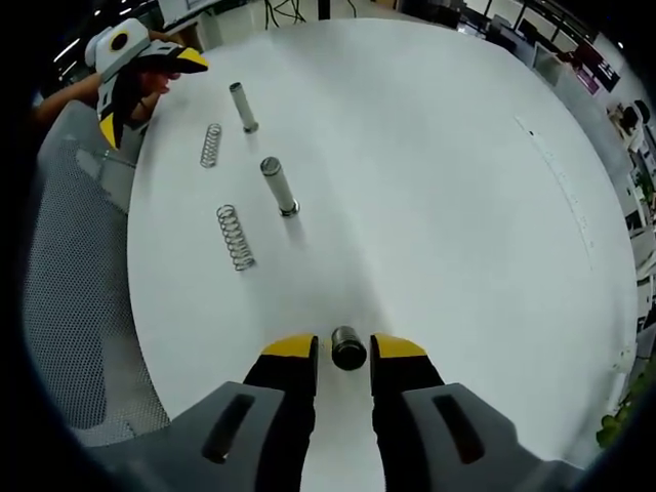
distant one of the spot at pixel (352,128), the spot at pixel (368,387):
the spot at pixel (352,128)
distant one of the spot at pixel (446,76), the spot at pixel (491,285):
the spot at pixel (446,76)
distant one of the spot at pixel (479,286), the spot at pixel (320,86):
the spot at pixel (320,86)
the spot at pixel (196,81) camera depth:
244 mm
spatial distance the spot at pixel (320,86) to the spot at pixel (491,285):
282 mm
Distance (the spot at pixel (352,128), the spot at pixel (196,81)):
322 mm
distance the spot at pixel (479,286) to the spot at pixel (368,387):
117 mm
